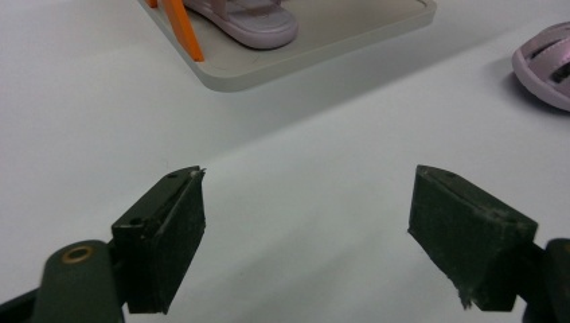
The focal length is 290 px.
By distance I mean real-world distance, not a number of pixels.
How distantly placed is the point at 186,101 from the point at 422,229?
167 mm

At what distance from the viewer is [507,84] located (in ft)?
0.718

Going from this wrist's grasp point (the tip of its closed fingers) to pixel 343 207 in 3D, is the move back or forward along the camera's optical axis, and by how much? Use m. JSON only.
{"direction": "forward", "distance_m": 0.032}

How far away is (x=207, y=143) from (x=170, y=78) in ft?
0.247

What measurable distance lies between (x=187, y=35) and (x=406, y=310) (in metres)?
0.204

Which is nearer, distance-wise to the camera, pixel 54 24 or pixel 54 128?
pixel 54 128

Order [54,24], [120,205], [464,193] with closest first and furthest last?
[464,193] < [120,205] < [54,24]

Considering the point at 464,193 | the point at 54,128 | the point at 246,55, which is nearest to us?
the point at 464,193

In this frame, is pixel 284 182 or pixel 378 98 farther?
pixel 378 98

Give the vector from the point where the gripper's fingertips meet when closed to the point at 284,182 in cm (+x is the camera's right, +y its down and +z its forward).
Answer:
(-1.0, 0.3, 4.1)

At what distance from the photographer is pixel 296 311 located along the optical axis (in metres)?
0.115

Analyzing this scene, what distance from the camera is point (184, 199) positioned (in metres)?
0.079

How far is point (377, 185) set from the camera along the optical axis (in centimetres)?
15.5

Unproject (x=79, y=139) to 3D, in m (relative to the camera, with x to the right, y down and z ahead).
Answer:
(-0.122, -0.013, 0.172)

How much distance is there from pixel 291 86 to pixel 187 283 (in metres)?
0.144

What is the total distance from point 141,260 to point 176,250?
0.038ft

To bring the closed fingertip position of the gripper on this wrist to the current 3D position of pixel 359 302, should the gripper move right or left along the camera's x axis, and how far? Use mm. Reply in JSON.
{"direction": "right", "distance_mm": 21}

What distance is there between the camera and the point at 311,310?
0.115 metres

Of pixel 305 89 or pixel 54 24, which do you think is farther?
pixel 54 24

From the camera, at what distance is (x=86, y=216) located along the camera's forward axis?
139 mm

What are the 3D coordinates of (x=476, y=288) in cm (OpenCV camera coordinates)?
(4.0, 2.6, 6.0)

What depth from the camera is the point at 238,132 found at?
0.178m

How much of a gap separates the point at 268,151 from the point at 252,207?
0.039 m

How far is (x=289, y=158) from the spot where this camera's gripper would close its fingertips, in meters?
0.054

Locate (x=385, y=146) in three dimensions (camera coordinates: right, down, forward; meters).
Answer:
(0.060, -0.009, 0.174)

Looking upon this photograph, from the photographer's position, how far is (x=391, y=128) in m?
0.184

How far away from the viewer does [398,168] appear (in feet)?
0.535
